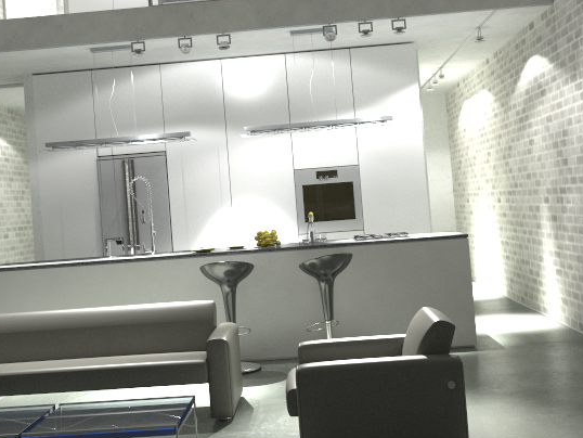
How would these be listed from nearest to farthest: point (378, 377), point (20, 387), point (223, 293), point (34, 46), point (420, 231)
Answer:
point (378, 377) → point (20, 387) → point (223, 293) → point (34, 46) → point (420, 231)

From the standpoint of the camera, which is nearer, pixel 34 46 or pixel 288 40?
pixel 34 46

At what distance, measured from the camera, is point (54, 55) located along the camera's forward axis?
9403mm

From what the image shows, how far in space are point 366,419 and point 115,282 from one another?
13.7ft

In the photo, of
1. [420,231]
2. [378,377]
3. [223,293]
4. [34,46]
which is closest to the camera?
[378,377]

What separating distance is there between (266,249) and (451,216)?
8.06m

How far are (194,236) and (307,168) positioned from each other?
56.2 inches

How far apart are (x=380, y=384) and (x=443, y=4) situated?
4.94 metres

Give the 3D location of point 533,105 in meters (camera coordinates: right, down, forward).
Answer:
(2.47, -1.16, 9.90)

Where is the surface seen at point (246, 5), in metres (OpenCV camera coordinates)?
(-0.42, -1.98, 8.86)

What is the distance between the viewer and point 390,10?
29.0ft

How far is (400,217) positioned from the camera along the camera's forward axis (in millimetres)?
10357

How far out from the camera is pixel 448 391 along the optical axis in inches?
191

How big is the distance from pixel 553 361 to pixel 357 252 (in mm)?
1890

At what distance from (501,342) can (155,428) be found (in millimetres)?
4490

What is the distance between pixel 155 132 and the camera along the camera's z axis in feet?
34.1

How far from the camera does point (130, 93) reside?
34.1ft

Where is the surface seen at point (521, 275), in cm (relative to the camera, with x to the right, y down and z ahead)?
(264, 65, 1121)

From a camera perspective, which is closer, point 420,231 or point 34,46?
point 34,46

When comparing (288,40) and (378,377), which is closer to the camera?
(378,377)

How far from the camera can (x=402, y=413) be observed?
4848 mm

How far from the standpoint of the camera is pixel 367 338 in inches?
223

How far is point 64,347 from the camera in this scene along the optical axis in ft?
22.3
